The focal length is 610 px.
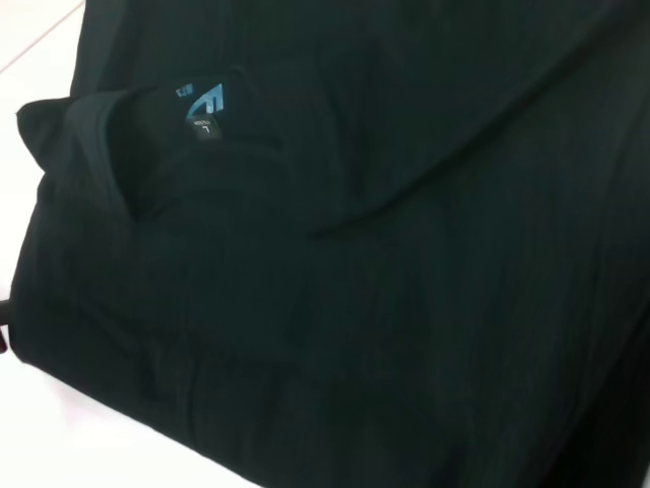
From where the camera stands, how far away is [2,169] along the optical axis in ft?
1.984

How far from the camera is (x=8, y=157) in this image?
60.1 cm

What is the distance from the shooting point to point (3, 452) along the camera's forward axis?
46.4 centimetres
